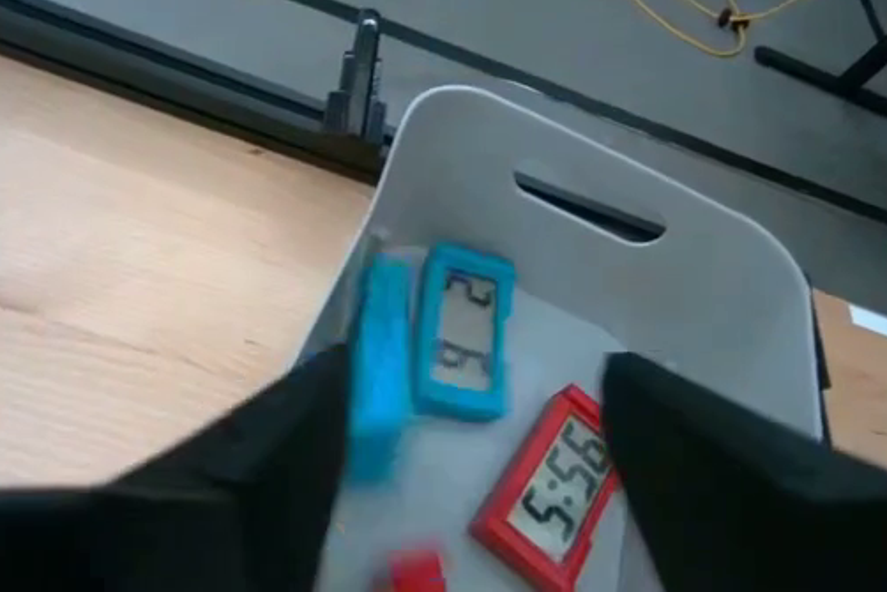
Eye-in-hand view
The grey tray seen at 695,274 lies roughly 12.6 cm from the fingertips.
